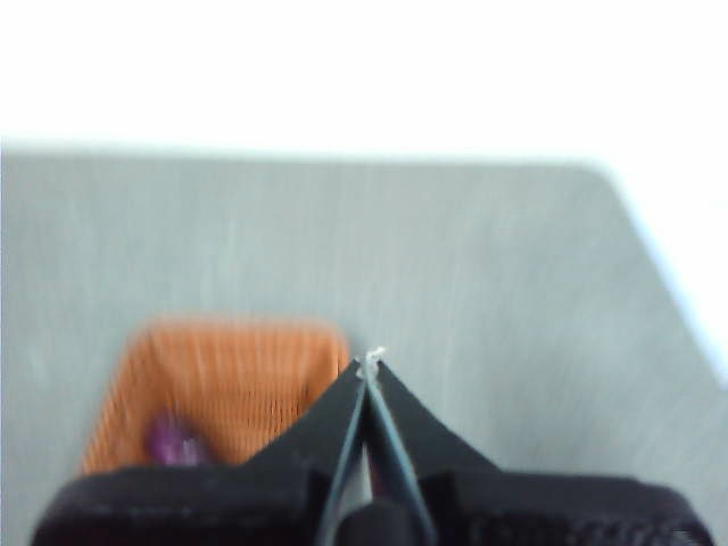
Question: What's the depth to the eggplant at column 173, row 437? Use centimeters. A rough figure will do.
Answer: 41

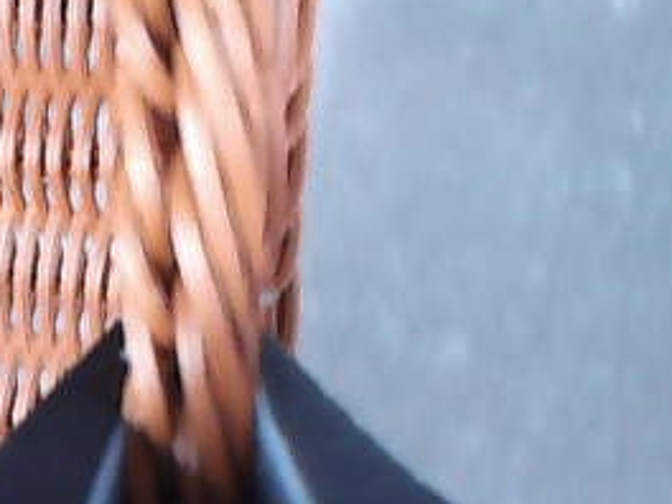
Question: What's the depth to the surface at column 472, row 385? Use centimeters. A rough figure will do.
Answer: 46

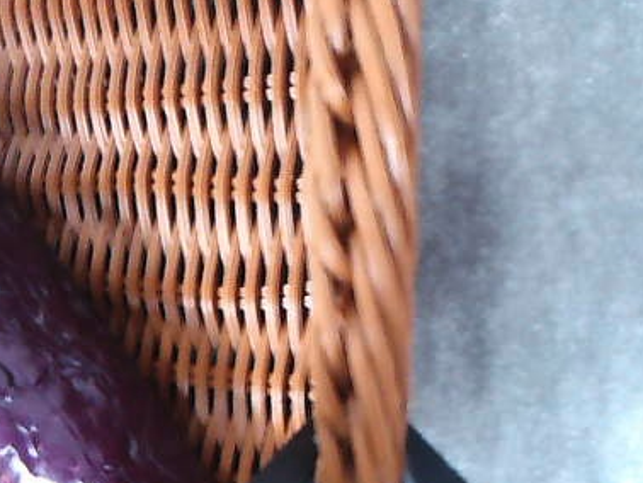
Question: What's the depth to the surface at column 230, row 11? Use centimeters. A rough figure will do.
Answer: 17

